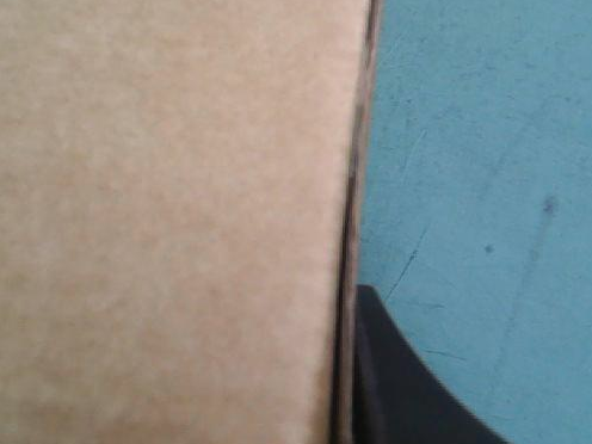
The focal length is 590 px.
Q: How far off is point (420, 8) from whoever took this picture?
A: 12.0 inches
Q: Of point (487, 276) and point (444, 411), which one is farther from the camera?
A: point (487, 276)
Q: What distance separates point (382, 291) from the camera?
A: 11.1 inches
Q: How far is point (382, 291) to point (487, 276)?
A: 2.0 inches
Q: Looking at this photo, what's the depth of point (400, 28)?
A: 12.0 inches
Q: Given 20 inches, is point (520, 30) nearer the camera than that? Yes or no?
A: yes
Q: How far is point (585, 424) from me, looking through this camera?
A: 10.5 inches
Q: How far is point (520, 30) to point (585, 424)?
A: 7.6 inches
